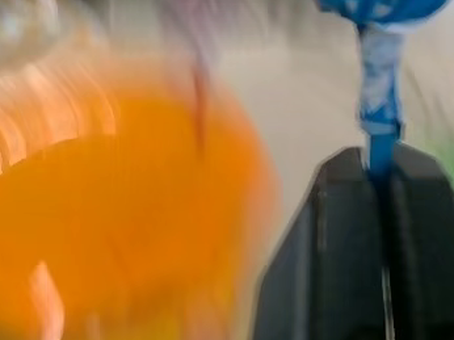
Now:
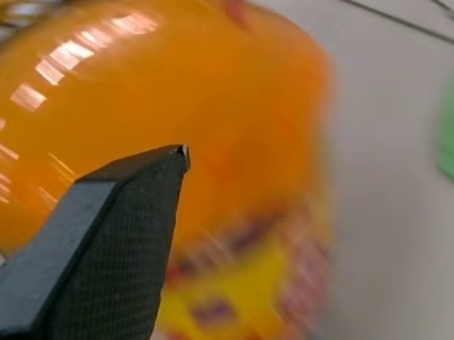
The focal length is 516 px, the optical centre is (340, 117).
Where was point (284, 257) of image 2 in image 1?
out of view
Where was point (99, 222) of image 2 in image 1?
on the gripper
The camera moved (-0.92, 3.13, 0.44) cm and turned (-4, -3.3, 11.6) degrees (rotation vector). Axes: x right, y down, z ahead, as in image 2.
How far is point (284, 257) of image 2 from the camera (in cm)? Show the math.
In image 1: out of view, so can't triangulate
Depth by eye ≈ 20.6 cm
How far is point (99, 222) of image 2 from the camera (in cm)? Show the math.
In image 1: it moves with the camera, so can't triangulate
Depth by eye ≈ 6.7 cm
